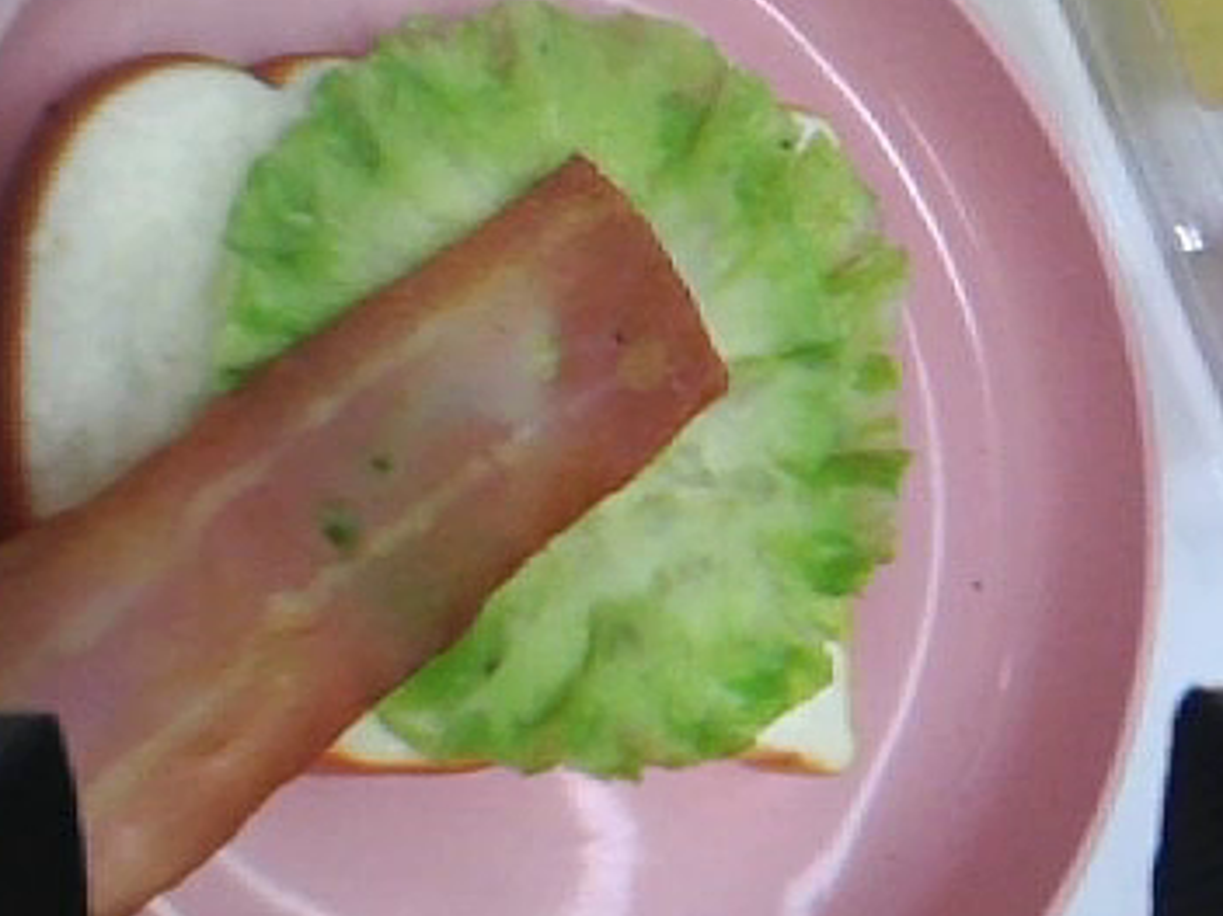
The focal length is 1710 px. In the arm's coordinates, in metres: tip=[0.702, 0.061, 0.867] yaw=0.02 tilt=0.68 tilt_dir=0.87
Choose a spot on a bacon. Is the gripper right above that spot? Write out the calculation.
Bacon: pixel (210, 618)
Going straight down, the gripper lands at: (197, 722)
Error right in the image ≈ 0.000 m
Error up in the image ≈ 0.012 m
Image right, in the arm's axes = (cos(yaw), sin(yaw)) = (cos(0.02), sin(0.02)) = (1.000, 0.020)
Image up, in the arm's axes = (-sin(yaw), cos(yaw)) = (-0.020, 1.000)
Move = error right × image right + error up × image up = 0.000 × (1.000, 0.020) + 0.012 × (-0.020, 1.000) = (0.000, 0.012) m
Goal = tip + move = (0.702, 0.061) + (0.000, 0.012) = (0.702, 0.073) m
Distance to move = √(0.000² + 0.012²) = 0.012 m
Lined up (within 0.02 m)? 0.012 < 0.02, so yes
